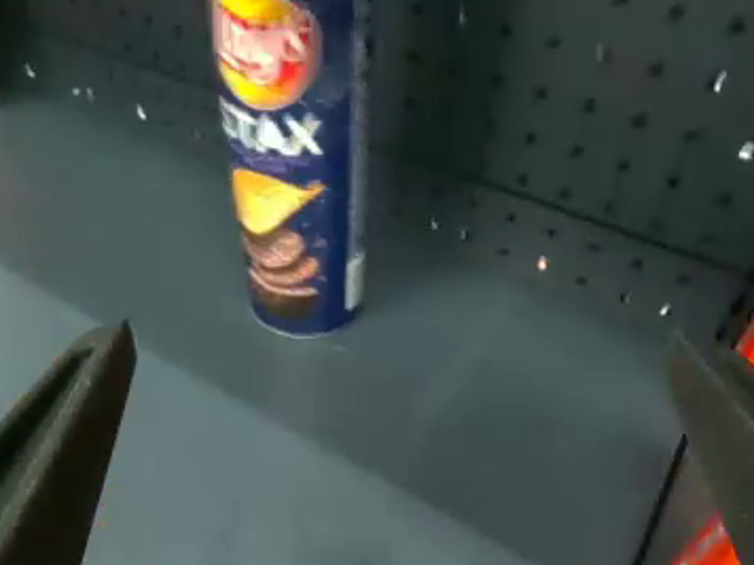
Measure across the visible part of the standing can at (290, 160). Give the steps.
True span: about 6.2 cm
Opposite edges: (231, 160), (365, 160)
Span in pixels = 365 - 231 = 134 px
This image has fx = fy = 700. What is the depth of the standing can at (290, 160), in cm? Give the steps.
Depth = focal length * true span / span in pixels = 700 * 6.2 / 134 = 32.4 cm
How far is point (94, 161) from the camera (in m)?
0.515
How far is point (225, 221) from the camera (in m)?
0.476
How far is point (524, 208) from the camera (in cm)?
40.7
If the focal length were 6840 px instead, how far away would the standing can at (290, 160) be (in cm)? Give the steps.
Depth = focal length * true span / span in pixels = 6840 * 6.2 / 134 = 316.5 cm
